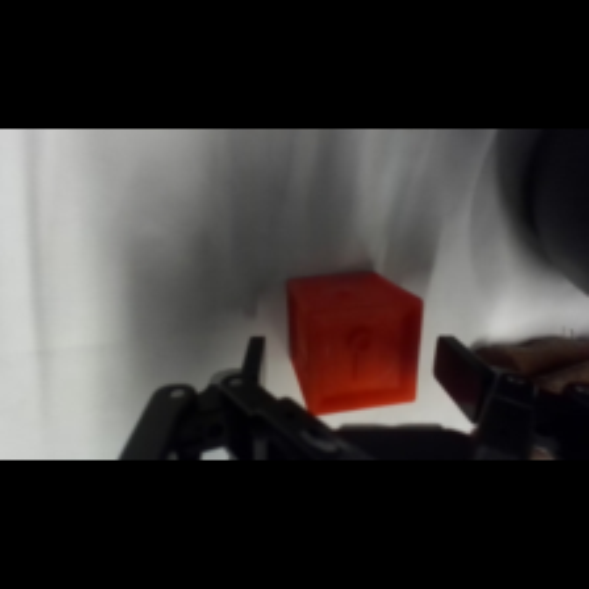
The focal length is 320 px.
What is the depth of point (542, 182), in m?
0.168
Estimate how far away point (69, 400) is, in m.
0.182
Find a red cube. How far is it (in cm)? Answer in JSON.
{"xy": [353, 337], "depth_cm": 14.2}
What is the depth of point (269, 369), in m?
0.196
